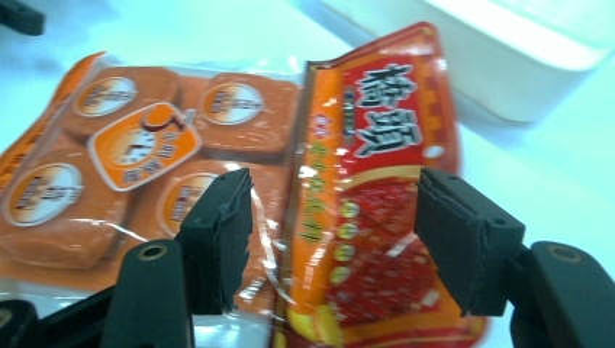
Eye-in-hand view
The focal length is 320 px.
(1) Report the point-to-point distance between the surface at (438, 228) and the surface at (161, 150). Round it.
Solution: They're about 6 inches apart.
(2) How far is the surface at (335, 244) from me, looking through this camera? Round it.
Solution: Estimated at 6 inches.
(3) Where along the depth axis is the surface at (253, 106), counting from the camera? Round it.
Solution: The surface at (253, 106) sits about 7 inches away.
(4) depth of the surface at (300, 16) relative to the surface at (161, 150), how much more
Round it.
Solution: Looks like 4 inches.
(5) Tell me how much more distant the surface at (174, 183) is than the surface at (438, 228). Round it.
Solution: About 3 inches further away.
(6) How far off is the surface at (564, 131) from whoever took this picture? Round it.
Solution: It's about 8 inches away.
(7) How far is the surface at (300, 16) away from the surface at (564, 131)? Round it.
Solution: About 9 inches.
